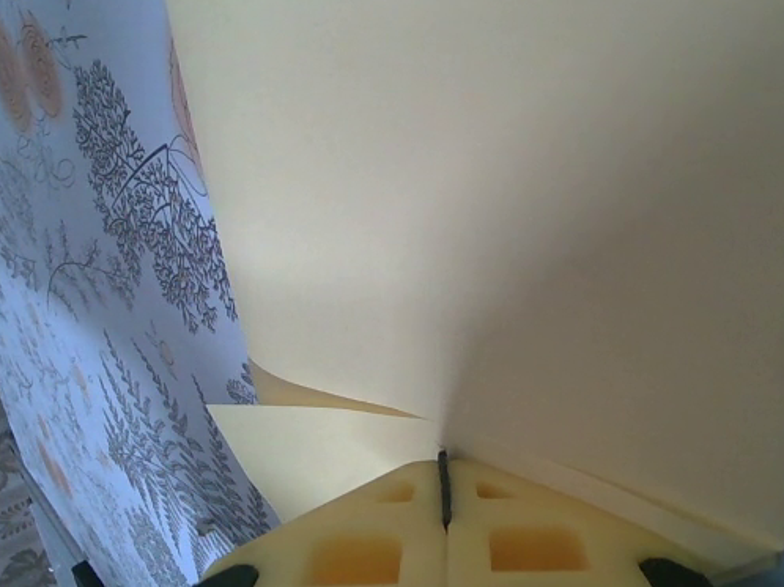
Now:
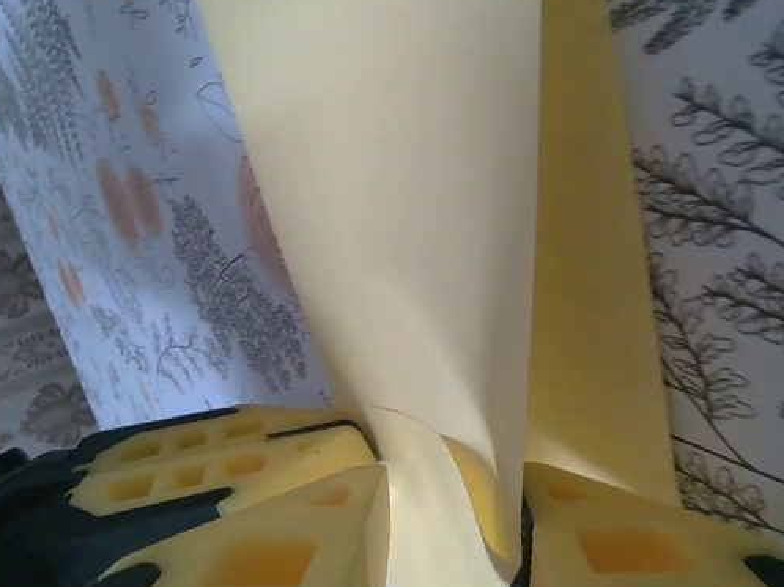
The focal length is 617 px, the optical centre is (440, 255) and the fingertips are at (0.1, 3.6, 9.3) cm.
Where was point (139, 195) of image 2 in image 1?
[34, 61]
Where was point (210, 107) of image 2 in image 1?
out of view
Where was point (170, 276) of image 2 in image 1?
[70, 172]
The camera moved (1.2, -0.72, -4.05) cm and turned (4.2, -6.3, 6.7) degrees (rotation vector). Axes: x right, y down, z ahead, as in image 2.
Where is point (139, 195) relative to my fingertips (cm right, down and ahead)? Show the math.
Same point in image 1: (34, 61)
Lens distortion: small
Without the rotation = (34, 61) rotated by (-4.2, 6.3, -6.7) degrees = (115, 161)
Disparity in y = 161 - 195 = -34 px
Pixels from centre = 161 - 255 = -94 px
Depth = (focal length * move down - pixels from centre * move ahead) / disparity = (617 * (-0.72) - (-94) * (-4.05)) / (-34) = (-444.24 - 380.7) / (-34) = -824.94 / (-34) = 24.3 cm
Right of the camera ≈ -12.0 cm
Down from the camera ≈ -2.4 cm
Offset = (right, down, depth) - fingertips = (-12.0, -2.4, 24.3) - (0.1, 3.6, 9.3) = (-12.1, -6.0, 15.0) cm
Would the fingertips close on that exact spot? no
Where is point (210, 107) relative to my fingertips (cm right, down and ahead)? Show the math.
Same point in image 1: out of view, so can't triangulate
Depth ≈ 16.2 cm
Right of the camera = (x - centre x) * depth / focal length = (210 - 440) * 16.2 / 617 = -6.0 cm
Down from the camera = (y - centre y) * depth / focal length = (107 - 255) * 16.2 / 617 = -3.9 cm
Offset = (right, down, depth) - fingertips = (-6.0, -3.9, 16.2) - (0.1, 3.6, 9.3) = (-6.1, -7.5, 6.9) cm
Would the fingertips close on that exact spot? no
